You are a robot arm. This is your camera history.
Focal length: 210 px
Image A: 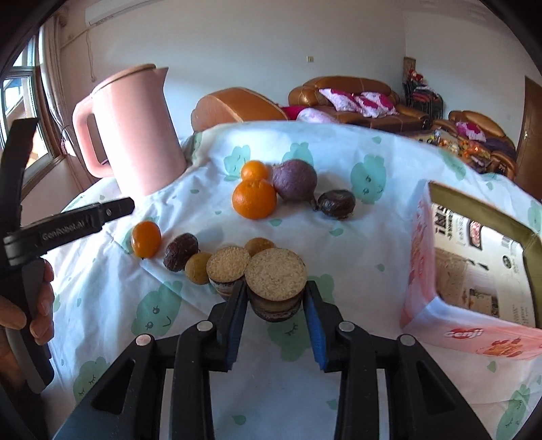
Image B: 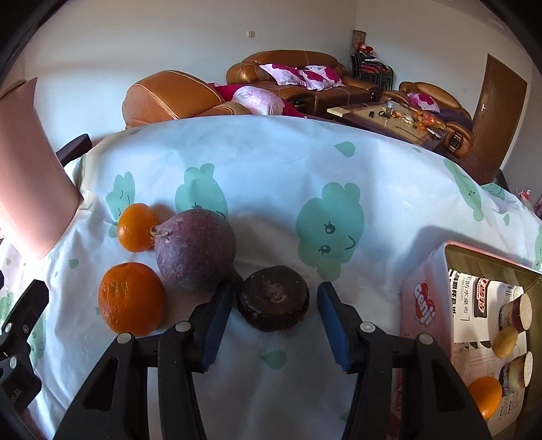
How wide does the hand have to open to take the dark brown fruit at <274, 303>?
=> Approximately 1.5 inches.
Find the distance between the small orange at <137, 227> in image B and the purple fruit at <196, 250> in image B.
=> Approximately 2.8 inches.
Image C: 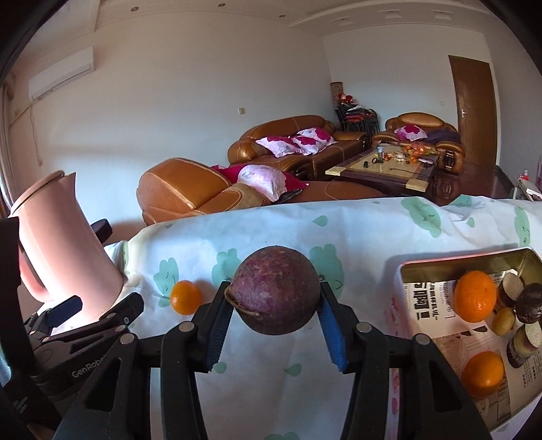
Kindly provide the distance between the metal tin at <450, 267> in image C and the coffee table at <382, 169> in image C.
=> Approximately 58.7 inches.
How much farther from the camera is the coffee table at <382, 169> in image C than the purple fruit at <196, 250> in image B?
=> 49.8 inches.
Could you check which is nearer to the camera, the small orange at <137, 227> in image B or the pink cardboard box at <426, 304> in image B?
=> The pink cardboard box.
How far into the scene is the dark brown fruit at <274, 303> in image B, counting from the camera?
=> Approximately 3.9 inches.
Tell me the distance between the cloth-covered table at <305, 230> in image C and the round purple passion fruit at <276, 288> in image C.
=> Approximately 4.3 inches.
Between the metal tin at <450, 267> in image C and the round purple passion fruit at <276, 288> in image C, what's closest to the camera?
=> The round purple passion fruit.
